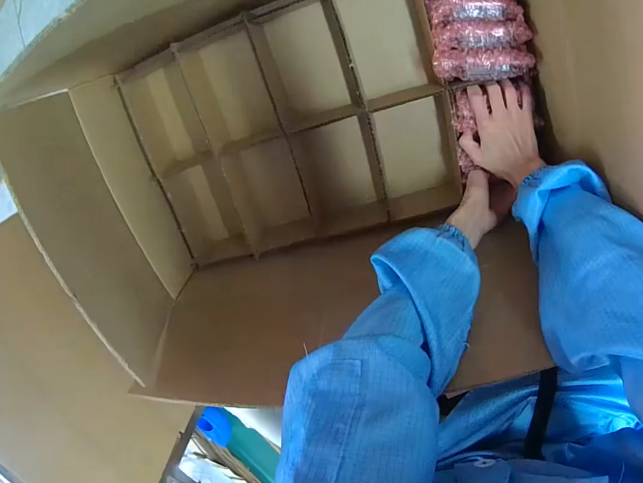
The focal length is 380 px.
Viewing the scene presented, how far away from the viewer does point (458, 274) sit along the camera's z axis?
0.361 meters

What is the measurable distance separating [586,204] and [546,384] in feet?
0.705

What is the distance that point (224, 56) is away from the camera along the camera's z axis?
0.532 m

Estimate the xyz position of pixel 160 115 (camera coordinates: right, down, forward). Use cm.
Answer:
(-28.0, -20.8, 57.4)

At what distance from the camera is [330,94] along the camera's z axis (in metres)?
0.545

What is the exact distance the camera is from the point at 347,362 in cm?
28.5

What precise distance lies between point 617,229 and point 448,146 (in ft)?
1.122

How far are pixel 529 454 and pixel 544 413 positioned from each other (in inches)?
2.06

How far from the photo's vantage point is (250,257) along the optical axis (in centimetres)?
60.5

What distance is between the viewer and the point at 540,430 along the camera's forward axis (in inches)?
13.45

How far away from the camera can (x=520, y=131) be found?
414mm

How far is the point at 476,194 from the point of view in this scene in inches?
17.00

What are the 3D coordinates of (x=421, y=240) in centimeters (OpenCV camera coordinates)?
(10.3, -0.1, 37.9)

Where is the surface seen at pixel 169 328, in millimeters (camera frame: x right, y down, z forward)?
(-228, 131, 516)

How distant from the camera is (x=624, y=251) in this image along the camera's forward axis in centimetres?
22.2
